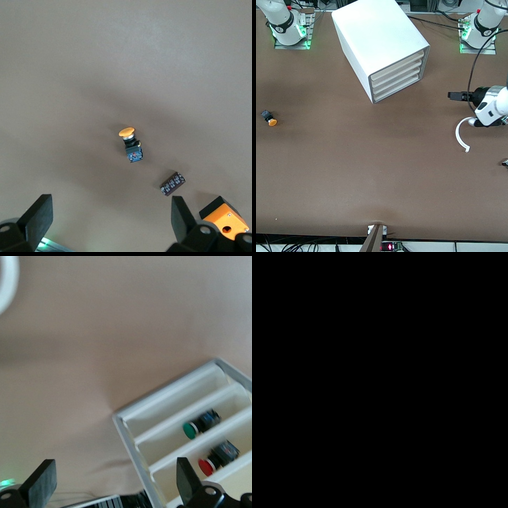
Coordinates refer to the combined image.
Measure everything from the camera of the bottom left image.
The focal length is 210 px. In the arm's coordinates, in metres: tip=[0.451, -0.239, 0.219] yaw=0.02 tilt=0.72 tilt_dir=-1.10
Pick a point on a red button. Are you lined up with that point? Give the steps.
Red button: pixel (218, 457)
Where the gripper would land if lowered vertically: (70, 336)
Offset right in the image ≈ 0.216 m
Offset up in the image ≈ -0.223 m
Image right, in the arm's axes = (cos(yaw), sin(yaw)) = (cos(0.02), sin(0.02)) = (1.000, 0.020)
Image up, in the arm's axes = (-sin(yaw), cos(yaw)) = (-0.020, 1.000)
Move = offset right · image right + offset up · image up = 0.216 · (1.000, 0.020) + (-0.223) · (-0.020, 1.000) = (0.220, -0.219) m
Goal = tip + move = (0.451, -0.239) + (0.220, -0.219) = (0.671, -0.458) m
Length of the move = √(0.220² + (-0.219)²) = 0.310 m
Lined up (within 0.02 m)? 0.310 ≥ 0.02, so no
